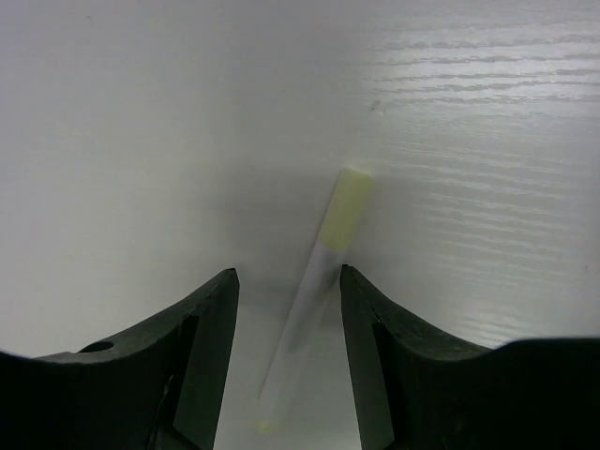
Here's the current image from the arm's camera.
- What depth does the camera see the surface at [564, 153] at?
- 0.131 m.
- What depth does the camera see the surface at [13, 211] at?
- 0.187 m.
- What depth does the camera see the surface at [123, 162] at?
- 0.169 m.
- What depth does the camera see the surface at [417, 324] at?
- 0.088 m.
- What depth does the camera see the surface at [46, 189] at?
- 0.181 m.
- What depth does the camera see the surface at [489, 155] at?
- 0.136 m.
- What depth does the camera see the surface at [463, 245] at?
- 0.144 m.
